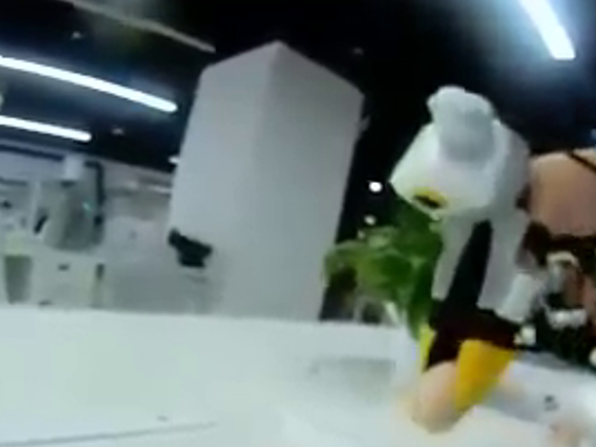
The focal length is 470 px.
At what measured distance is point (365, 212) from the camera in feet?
13.410

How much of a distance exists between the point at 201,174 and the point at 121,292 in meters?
1.646

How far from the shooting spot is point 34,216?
148.40 inches

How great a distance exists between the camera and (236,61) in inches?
150.38

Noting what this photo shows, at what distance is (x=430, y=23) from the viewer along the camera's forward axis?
318.0 cm

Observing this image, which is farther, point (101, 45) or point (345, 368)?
point (101, 45)

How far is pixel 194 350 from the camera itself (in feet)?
2.452

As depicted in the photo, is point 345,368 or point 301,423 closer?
point 301,423

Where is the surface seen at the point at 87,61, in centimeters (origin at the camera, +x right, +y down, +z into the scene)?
(-200.5, -167.7, 409.2)

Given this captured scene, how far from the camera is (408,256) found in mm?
770

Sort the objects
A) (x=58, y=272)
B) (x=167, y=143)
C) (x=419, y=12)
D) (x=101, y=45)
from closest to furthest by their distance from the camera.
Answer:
(x=58, y=272) < (x=419, y=12) < (x=101, y=45) < (x=167, y=143)

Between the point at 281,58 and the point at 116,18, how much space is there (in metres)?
1.414

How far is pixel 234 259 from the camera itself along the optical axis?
3232 mm

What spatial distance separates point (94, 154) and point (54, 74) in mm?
958

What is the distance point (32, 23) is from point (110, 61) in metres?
0.936

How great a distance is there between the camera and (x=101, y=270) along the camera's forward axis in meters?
2.271

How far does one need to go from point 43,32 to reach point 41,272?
279.4 centimetres

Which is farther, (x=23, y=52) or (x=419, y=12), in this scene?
(x=23, y=52)

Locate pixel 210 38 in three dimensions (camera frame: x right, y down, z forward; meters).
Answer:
(-0.785, -1.676, 3.954)

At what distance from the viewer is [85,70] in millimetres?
4151

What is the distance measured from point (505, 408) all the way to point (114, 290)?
1937 millimetres

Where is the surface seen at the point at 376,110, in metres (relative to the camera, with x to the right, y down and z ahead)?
(0.681, -1.049, 4.178)

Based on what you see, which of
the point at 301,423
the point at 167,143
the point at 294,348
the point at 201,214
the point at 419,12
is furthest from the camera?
the point at 167,143
